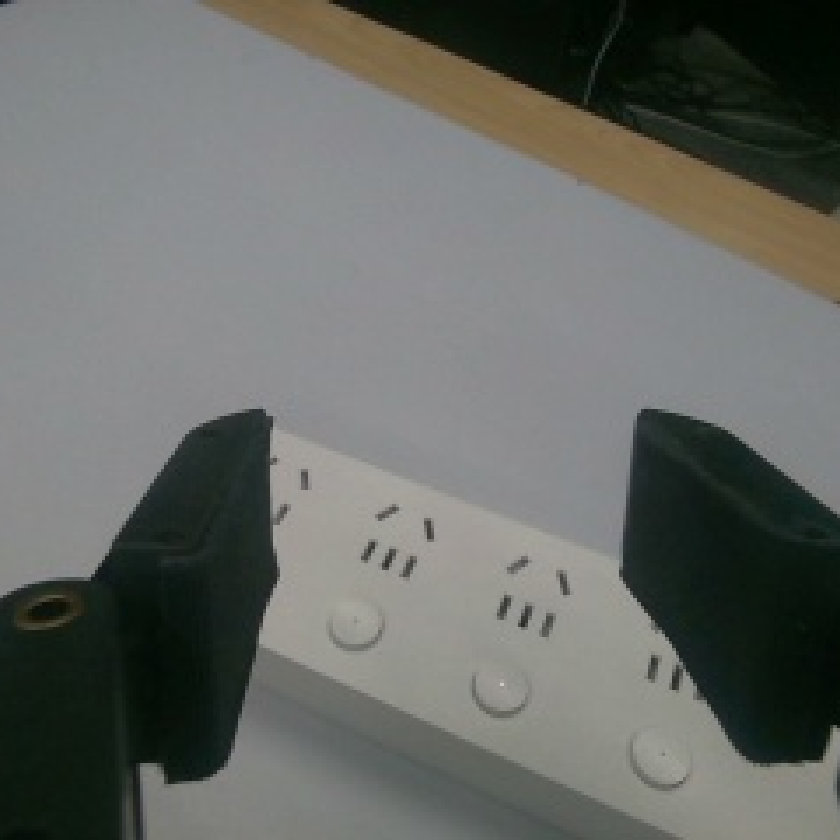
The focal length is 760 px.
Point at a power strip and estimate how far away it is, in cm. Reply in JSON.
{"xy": [463, 638], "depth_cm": 20.3}
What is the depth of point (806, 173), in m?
1.531
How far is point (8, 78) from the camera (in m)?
0.442
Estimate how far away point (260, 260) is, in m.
0.346
